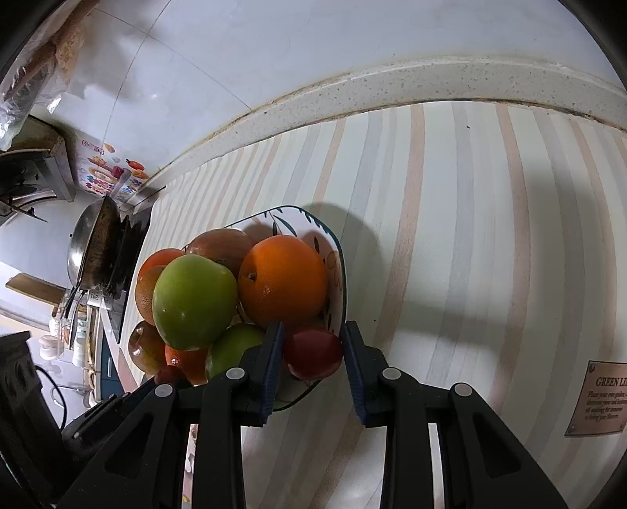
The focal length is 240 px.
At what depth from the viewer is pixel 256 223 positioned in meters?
0.207

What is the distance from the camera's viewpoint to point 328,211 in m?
0.198

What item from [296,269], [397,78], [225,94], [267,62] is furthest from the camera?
[225,94]

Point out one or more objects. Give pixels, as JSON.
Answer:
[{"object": "pan", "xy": [92, 243]}, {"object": "small plaque", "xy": [600, 399]}]

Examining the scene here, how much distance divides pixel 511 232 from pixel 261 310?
0.162m

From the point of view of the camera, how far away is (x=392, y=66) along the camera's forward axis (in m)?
0.152

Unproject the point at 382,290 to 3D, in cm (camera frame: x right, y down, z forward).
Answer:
(4.6, 1.6, 15.3)

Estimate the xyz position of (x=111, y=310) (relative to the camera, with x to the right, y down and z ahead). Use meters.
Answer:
(-0.676, 0.149, 0.599)

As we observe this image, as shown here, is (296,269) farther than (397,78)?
No

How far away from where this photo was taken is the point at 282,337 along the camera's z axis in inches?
4.29

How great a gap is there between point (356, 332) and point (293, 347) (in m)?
0.029

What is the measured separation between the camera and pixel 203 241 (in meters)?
0.169

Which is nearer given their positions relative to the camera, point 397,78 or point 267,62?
point 397,78

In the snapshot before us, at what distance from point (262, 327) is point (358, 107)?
22.7cm

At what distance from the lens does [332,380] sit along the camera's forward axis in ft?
0.500

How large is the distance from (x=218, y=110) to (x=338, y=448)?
39.7cm

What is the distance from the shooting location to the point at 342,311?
0.131 meters

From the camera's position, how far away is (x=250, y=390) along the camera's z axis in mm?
71
